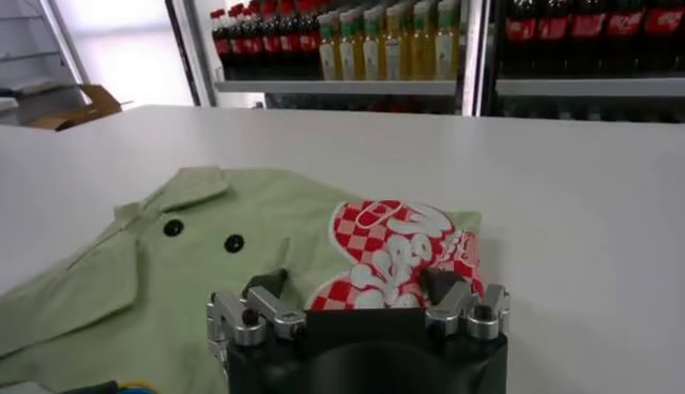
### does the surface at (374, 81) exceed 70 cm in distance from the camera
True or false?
true

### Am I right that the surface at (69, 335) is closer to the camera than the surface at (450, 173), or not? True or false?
true

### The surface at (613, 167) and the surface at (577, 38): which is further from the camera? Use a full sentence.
Depth comparison of the surface at (613, 167) and the surface at (577, 38): the farther is the surface at (577, 38).

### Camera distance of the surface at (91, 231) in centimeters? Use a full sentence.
Judging by eye, the surface at (91, 231) is 34.1 cm from the camera.

